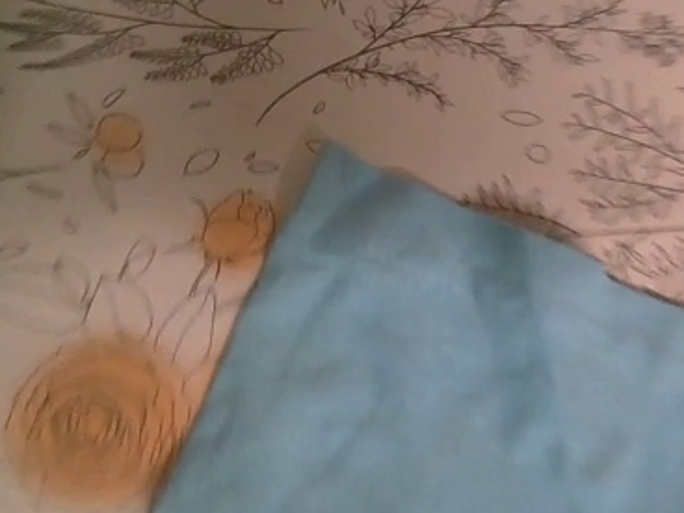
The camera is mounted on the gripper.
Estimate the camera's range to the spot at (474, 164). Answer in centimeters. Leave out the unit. 19.8
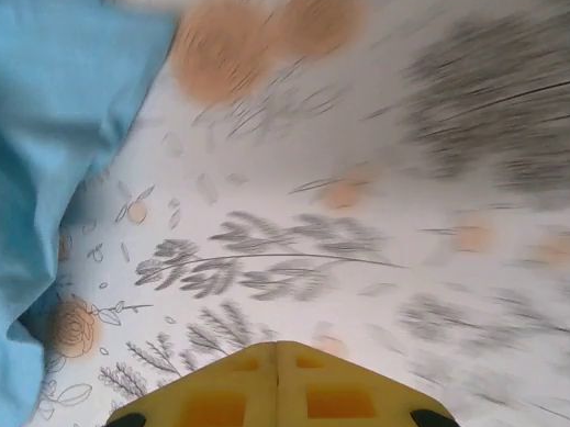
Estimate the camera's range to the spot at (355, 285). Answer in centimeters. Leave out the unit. 16.5
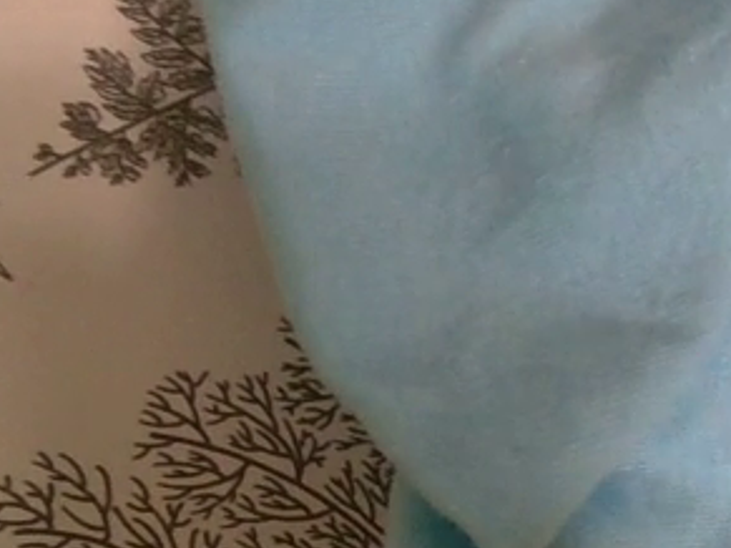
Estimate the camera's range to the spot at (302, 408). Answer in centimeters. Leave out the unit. 10.7
